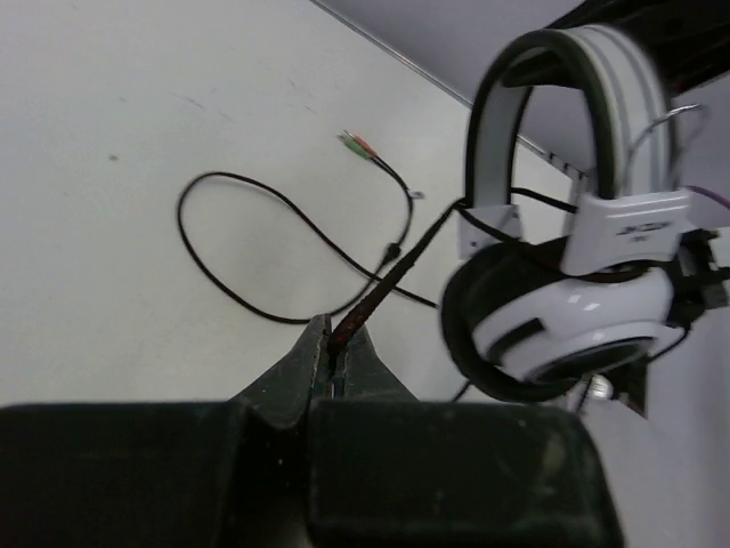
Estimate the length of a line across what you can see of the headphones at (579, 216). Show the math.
Actual size ~ 11.4 cm
Edges: (465, 199), (680, 232)
Apparent size = sqrt((680 - 465)**2 + (232 - 199)**2) = 218 px
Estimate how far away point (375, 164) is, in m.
0.54
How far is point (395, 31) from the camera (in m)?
0.68
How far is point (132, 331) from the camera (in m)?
0.36
